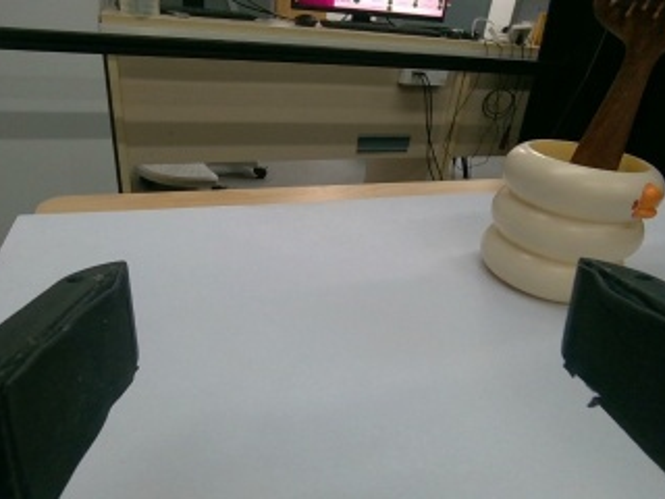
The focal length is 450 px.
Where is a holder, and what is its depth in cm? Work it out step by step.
Location: (570, 219)
Edges: (547, 298), (589, 165)
Size in the image = sqrt((589 - 547)^2 + (298 - 165)^2) = 139 px
Real size ≈ 9.4 cm
Distance = focal length * real size / size in the image = 450 * 9.4 / 139 = 30.4 cm
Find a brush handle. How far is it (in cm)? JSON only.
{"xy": [628, 88], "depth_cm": 29.9}
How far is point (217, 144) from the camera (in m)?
1.445
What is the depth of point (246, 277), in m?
0.320
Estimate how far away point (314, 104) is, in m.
1.469
